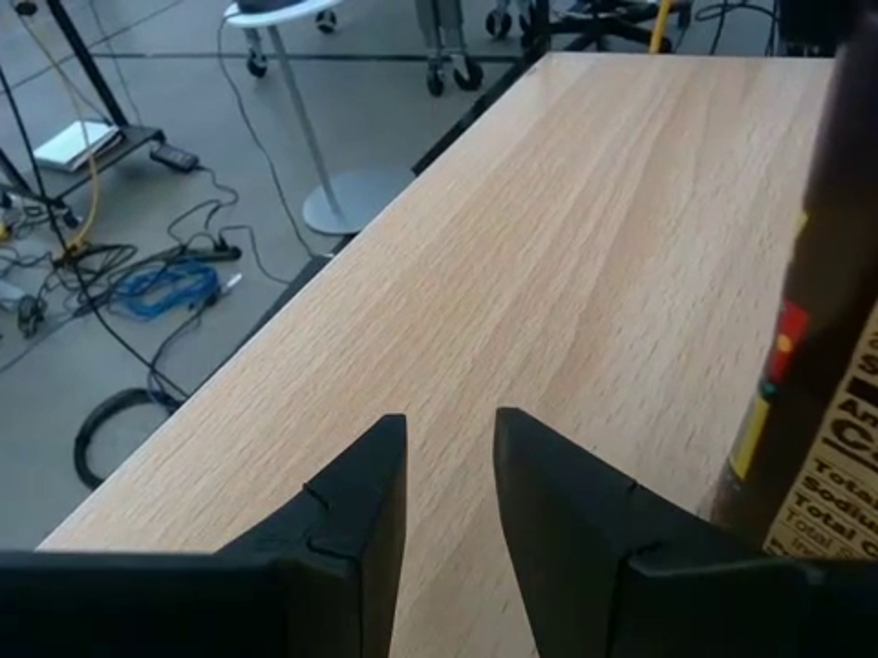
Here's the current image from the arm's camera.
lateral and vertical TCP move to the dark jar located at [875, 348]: 0.032 m right, 0.036 m up.
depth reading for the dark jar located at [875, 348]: 0.052 m.
